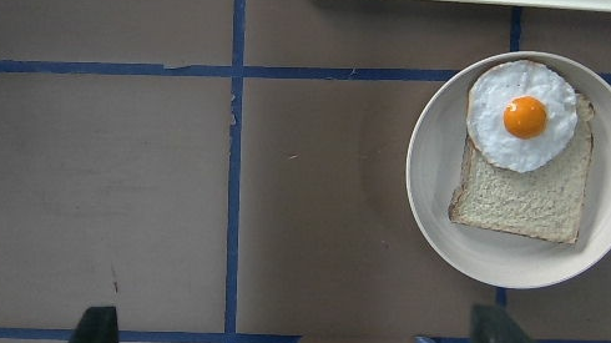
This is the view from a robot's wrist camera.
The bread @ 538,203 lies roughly 0.41 m from the fingertips.
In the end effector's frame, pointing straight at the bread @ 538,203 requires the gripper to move down.
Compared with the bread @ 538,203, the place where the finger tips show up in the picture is lower.
